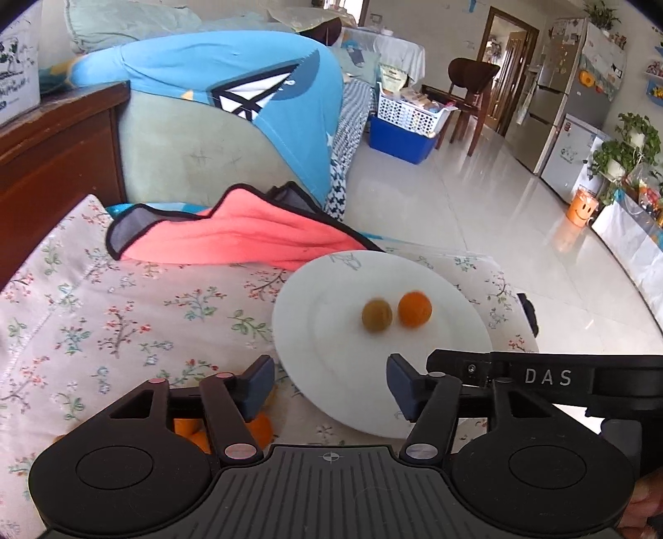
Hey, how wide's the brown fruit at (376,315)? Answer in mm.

27 millimeters

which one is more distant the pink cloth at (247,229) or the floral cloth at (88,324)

The pink cloth

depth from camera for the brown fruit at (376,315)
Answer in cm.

26.5 centimeters

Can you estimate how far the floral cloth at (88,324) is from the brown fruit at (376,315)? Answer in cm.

26.5 centimeters

